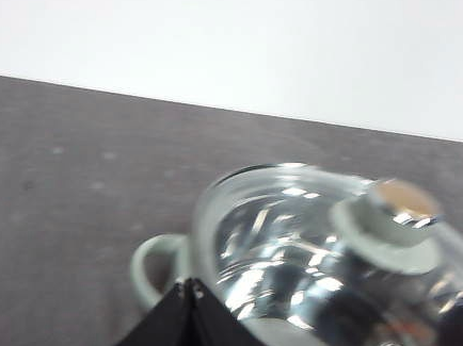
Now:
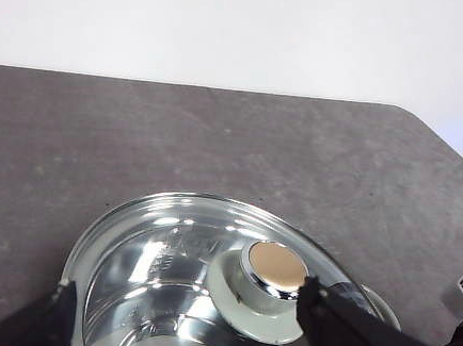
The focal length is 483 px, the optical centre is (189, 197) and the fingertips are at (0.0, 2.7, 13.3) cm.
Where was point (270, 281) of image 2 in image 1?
[399, 210]
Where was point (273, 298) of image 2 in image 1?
[402, 228]
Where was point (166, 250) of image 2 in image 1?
[286, 226]
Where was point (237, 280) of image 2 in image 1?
[364, 216]
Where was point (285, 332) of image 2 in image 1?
[414, 263]
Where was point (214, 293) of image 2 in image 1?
[341, 228]
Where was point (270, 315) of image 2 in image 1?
[399, 246]
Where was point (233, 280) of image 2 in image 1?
[359, 217]
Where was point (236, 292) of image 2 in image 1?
[363, 225]
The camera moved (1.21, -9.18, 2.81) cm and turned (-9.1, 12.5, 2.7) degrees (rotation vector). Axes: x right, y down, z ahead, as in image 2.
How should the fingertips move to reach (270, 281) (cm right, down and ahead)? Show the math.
Match in image 1: (399, 210)
Lens distortion: small
Without the rotation = (399, 210) rotated by (9.1, -12.5, -2.7) degrees = (283, 127)
Disparity in y = 127 − 281 = -154 px
Pixels from centre = 127 − 197 = -70 px
Depth = (focal length × move down − pixels from centre × move ahead) ÷ disparity = (483 × (-9.18) − (-70) × 2.81) ÷ (-154) = (-4433.94 − (-196.7)) ÷ (-154) = -4237.24 ÷ (-154) = 27.5 cm
Right of the camera = (x − centre x) × depth ÷ focal length = (270 − 189) × 27.5 ÷ 483 = 4.6 cm
Down from the camera = (y − centre y) × depth ÷ focal length = (281 − 197) × 27.5 ÷ 483 = 4.8 cm
From the fingertips = (right, down, depth) − fingertips = (4.6, 4.8, 27.5) − (0.0, 2.7, 13.3) = (4.6, 2.1, 14.2) cm
If I closed now, would that point be between the fingertips? no
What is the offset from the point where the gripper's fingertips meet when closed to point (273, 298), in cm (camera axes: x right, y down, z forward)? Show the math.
Match in image 1: (402, 228)
Lens distortion: small
Without the rotation = (402, 228) rotated by (9.1, -12.5, -2.7) degrees = (285, 144)
Disparity in y = 144 − 298 = -154 px
Pixels from centre = 144 − 197 = -53 px
Depth = (focal length × move down − pixels from centre × move ahead) ÷ disparity = (483 × (-9.18) − (-53) × 2.81) ÷ (-154) = (-4433.94 − (-148.93)) ÷ (-154) = -4285.01 ÷ (-154) = 27.8 cm
Right of the camera = (x − centre x) × depth ÷ focal length = (273 − 189) × 27.8 ÷ 483 = 4.8 cm
Down from the camera = (y − centre y) × depth ÷ focal length = (298 − 197) × 27.8 ÷ 483 = 5.8 cm
From the fingertips = (right, down, depth) − fingertips = (4.8, 5.8, 27.8) − (0.0, 2.7, 13.3) = (4.8, 3.1, 14.5) cm
If I closed now, would that point be between the fingertips? no
